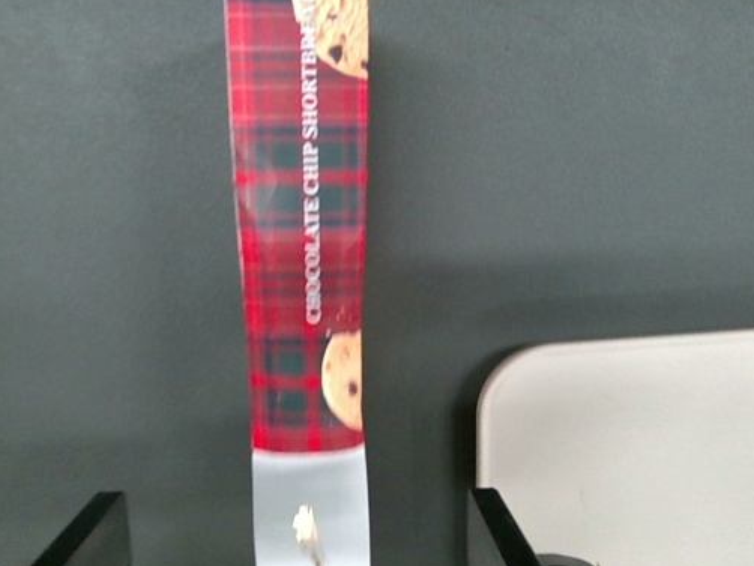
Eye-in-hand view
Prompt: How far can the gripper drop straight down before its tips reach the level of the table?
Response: 4.2 inches

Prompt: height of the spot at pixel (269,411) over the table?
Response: 3.4 inches

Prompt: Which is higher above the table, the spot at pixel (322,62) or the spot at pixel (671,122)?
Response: the spot at pixel (322,62)

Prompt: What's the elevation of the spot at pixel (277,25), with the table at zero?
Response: 3.4 inches

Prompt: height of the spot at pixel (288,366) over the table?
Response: 3.5 inches

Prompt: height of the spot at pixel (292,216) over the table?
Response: 3.4 inches

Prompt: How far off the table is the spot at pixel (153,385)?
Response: 0.0 inches

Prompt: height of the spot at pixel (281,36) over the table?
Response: 3.4 inches

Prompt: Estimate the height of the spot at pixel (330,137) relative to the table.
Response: 3.4 inches

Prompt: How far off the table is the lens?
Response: 10.0 inches

